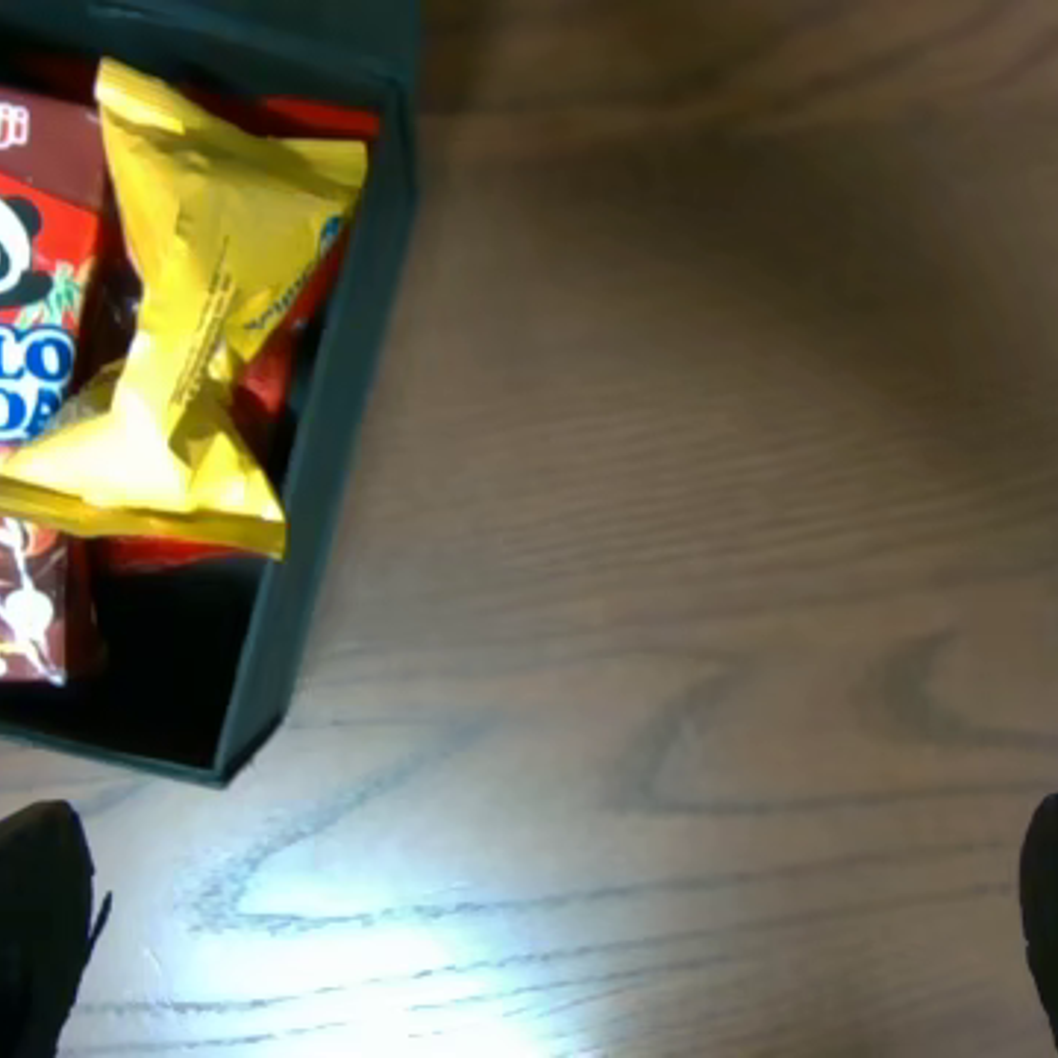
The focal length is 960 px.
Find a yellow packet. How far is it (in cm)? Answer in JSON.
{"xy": [142, 468], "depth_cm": 22.1}
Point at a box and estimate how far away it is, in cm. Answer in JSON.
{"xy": [201, 621], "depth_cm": 30.4}
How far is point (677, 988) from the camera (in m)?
0.32
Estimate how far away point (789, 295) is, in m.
0.33
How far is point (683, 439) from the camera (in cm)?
32.2
